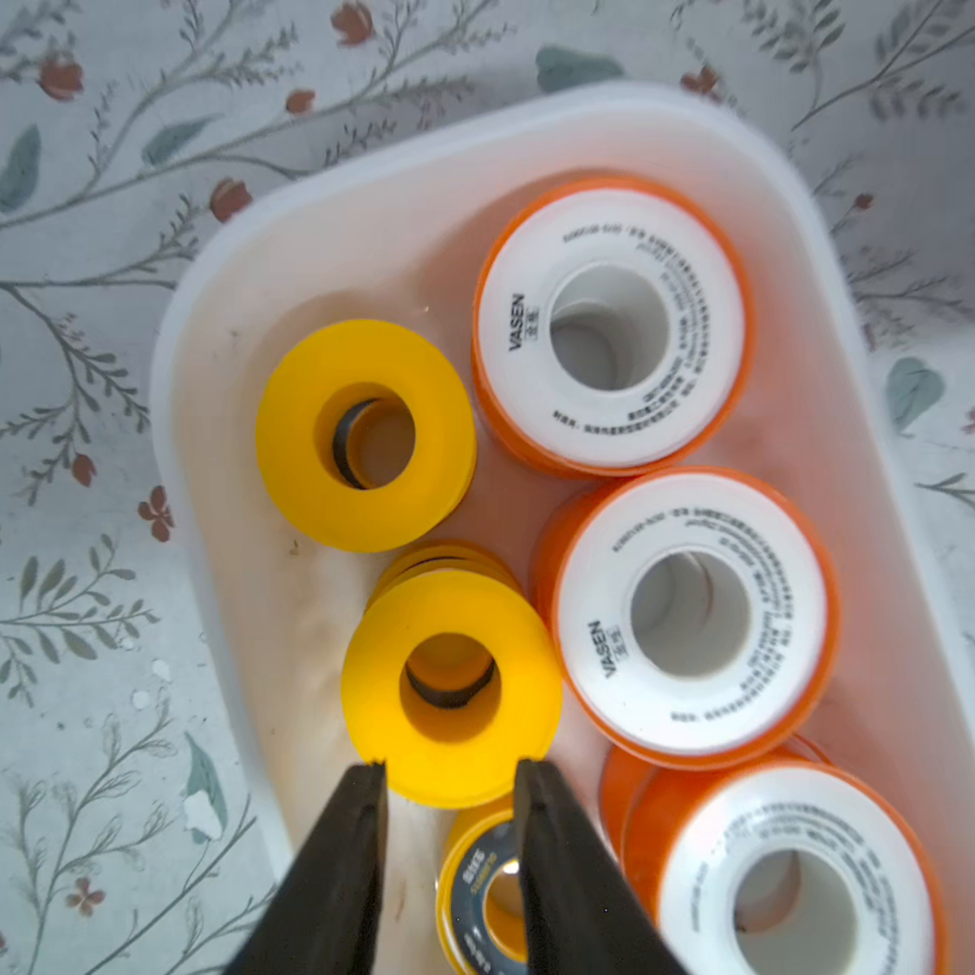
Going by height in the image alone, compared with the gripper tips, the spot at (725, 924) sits lower.
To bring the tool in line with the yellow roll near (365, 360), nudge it left.
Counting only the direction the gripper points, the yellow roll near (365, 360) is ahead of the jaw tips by 7.5 cm.
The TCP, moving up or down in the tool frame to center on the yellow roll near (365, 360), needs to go 5.1 cm up.
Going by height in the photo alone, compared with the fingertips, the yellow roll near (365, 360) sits higher.
